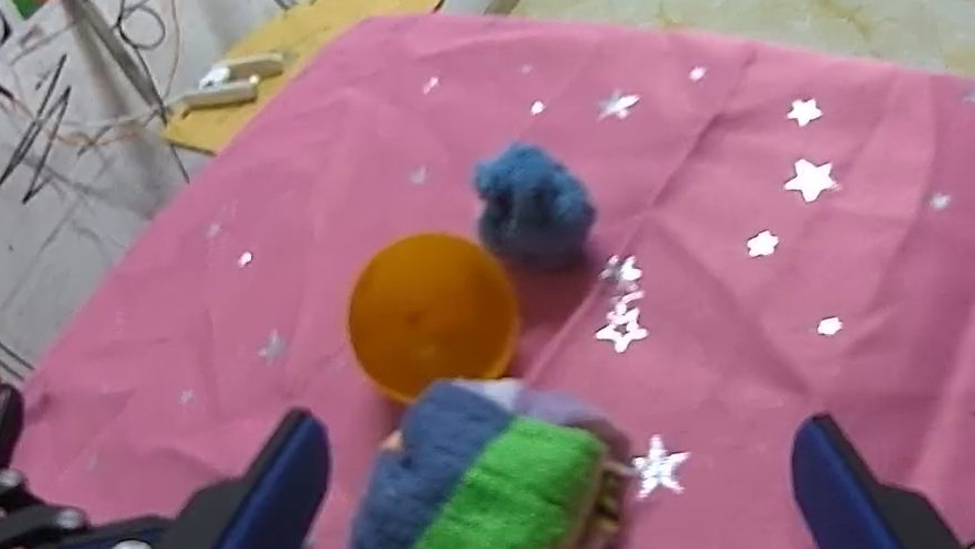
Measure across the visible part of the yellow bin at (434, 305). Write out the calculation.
Actual size ≈ 4.2 cm
Edges: (350, 336), (513, 290)
Size in pixels = √((513 − 350)² + (336 − 290)²) = 169 px
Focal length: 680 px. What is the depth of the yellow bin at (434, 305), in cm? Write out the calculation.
Distance = focal length × actual size ÷ size in pixels = 680 × 4.2 ÷ 169 = 16.9 cm
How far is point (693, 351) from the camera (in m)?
0.16
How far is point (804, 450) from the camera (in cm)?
10.7
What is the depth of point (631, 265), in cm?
18.5
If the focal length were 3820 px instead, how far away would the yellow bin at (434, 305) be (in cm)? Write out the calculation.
Distance = focal length × actual size ÷ size in pixels = 3820 × 4.2 ÷ 169 = 94.9 cm
